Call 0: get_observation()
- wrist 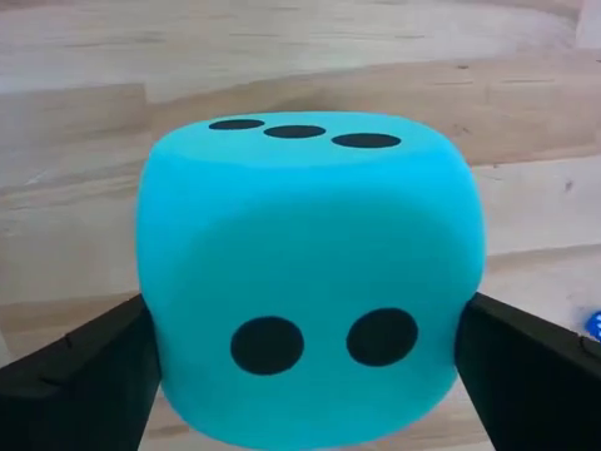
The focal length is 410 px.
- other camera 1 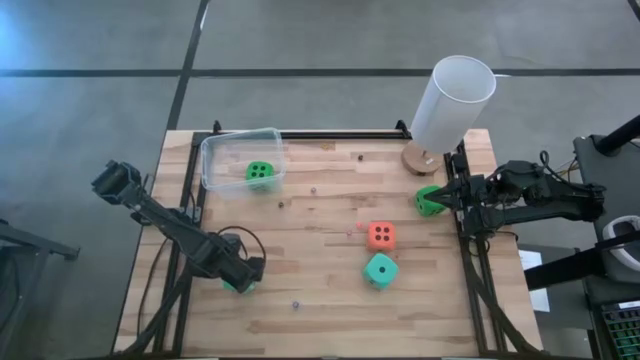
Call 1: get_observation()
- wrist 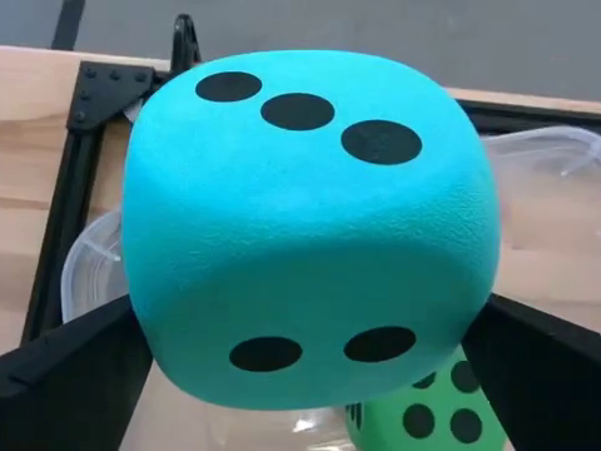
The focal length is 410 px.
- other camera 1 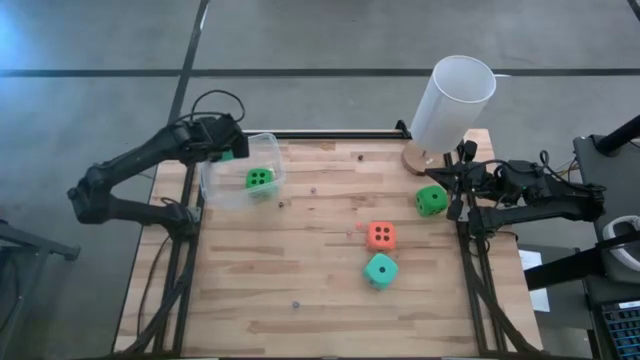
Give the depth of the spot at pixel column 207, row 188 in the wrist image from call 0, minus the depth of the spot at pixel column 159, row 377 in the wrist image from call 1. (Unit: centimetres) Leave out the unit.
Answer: -21.4
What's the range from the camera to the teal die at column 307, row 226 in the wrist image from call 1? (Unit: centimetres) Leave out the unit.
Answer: 6.8
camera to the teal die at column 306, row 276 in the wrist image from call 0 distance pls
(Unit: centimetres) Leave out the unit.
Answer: 8.0
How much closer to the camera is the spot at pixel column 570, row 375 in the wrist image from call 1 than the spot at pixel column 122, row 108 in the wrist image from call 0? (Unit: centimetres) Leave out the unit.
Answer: 7.3
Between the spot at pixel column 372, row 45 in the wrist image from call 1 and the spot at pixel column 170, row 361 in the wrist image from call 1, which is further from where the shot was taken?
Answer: spot at pixel column 372, row 45 in the wrist image from call 1
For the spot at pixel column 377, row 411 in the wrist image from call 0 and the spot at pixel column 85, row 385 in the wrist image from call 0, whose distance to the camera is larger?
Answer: spot at pixel column 377, row 411 in the wrist image from call 0
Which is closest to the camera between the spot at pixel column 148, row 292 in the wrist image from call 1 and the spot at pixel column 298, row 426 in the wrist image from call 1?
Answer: spot at pixel column 148, row 292 in the wrist image from call 1
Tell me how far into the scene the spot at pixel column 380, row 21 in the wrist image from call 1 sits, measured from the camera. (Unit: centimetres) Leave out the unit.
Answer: 132.5
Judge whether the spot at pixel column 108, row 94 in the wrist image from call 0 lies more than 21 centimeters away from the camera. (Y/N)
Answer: N
